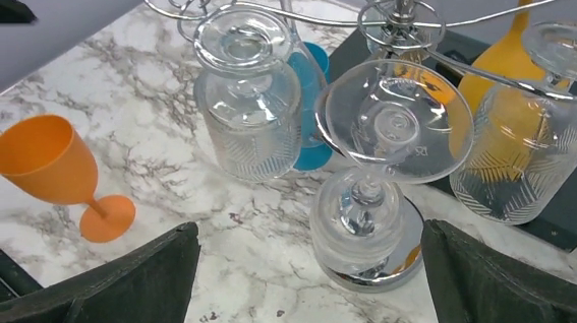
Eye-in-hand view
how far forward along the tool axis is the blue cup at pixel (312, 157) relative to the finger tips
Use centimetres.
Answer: 32.4
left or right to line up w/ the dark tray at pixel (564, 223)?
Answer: right
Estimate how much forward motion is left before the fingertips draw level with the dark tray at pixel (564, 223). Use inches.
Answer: 7.2
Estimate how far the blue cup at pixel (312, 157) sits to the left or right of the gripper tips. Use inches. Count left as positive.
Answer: 0.6
